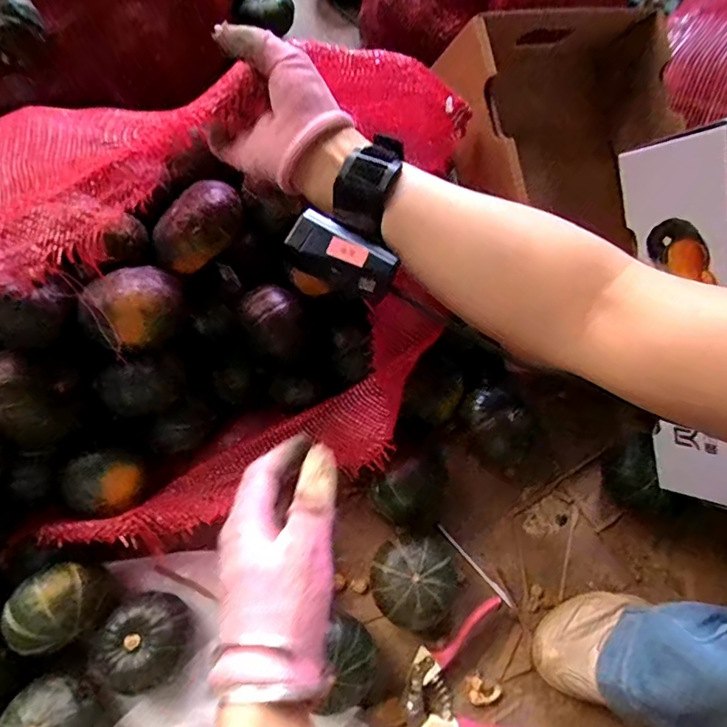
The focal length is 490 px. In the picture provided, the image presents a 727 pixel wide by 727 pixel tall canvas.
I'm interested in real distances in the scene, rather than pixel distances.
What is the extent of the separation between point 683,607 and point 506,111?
0.574 metres

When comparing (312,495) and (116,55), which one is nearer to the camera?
(312,495)

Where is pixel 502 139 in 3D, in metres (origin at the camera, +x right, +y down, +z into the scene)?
(0.127, -0.205, 0.447)

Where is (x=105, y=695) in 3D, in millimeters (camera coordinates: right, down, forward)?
(-263, 338, 496)

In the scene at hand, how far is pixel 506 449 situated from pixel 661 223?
0.979 feet

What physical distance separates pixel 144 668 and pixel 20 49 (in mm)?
669

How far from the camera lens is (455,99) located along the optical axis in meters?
0.410

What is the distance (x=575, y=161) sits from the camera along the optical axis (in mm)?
607

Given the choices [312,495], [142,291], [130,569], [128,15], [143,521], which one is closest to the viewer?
[312,495]

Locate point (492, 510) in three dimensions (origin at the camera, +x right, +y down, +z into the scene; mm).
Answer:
(158, 180, 596)

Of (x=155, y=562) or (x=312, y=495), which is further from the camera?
(x=155, y=562)

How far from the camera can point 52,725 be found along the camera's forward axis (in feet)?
1.501

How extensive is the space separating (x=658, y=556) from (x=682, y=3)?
2.434ft

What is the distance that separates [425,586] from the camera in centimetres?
50.9

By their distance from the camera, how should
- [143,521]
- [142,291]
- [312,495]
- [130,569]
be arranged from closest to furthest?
[312,495] < [142,291] < [143,521] < [130,569]

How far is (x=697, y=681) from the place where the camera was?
1.036ft

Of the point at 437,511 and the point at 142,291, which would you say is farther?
the point at 437,511

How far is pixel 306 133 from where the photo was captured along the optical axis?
30.6 centimetres

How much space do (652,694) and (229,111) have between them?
1.731 ft

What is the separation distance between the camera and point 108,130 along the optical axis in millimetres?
499

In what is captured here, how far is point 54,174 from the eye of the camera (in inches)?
17.66

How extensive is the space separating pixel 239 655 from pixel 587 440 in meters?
0.476

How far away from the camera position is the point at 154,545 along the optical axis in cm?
51.2
